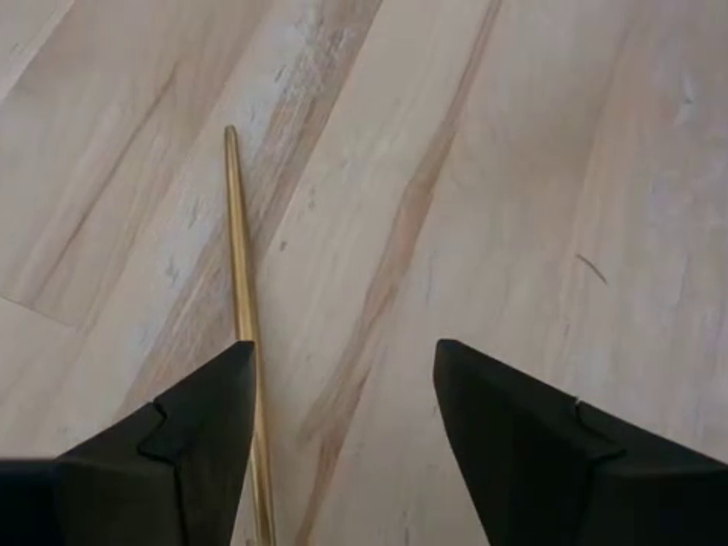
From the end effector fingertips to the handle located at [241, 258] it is 7.4 cm.
